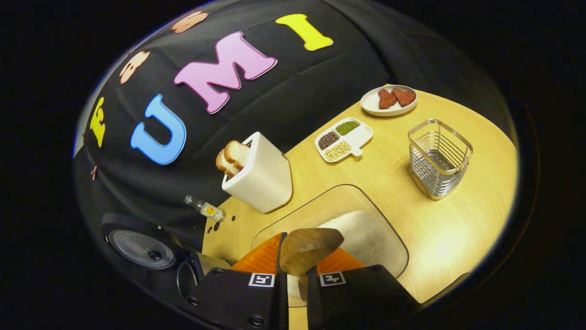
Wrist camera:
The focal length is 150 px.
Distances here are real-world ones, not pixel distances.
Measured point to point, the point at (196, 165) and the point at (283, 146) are 16.6 inches apart.
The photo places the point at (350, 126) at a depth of 16.6 inches.
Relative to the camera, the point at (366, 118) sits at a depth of 16.2 inches.
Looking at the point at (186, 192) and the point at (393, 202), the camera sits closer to the point at (393, 202).
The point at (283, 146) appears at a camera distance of 25.7 inches.
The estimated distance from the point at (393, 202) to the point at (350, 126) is 11.5 inches.
